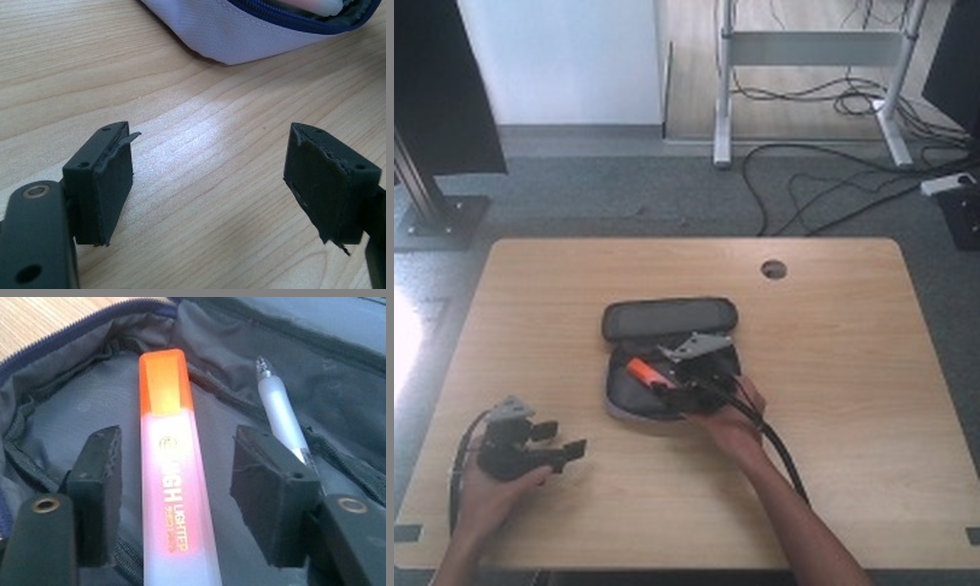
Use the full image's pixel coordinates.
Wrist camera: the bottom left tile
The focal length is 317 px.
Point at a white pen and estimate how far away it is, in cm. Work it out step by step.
Location: (281, 415)
Edges: (269, 422), (293, 412)
Apparent size = √((293 − 269)² + (422 − 412)²) = 26 px
True size ≈ 1.1 cm
Distance from the camera = focal length × true size / apparent size = 317 × 1.1 / 26 = 13.4 cm
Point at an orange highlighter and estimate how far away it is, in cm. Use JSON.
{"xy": [174, 499], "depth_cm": 11.5}
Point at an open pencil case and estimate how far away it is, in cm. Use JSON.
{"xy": [63, 405], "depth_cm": 16.4}
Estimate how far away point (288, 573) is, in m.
0.12
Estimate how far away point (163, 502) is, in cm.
11.5
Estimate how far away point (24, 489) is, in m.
0.13
